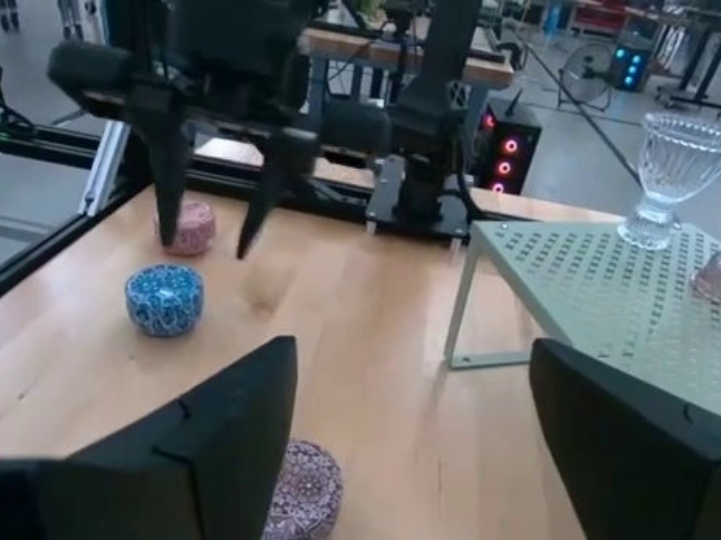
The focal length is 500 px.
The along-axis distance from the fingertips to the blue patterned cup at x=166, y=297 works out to 10.9 inches.
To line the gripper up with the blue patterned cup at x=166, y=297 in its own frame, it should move 7.0 inches left and 4.1 inches down.
